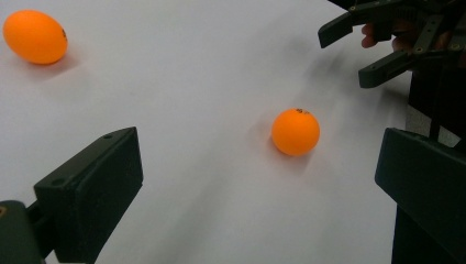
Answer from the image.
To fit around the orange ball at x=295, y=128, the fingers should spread 1.5 inches.
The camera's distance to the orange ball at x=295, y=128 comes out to 7.4 inches.
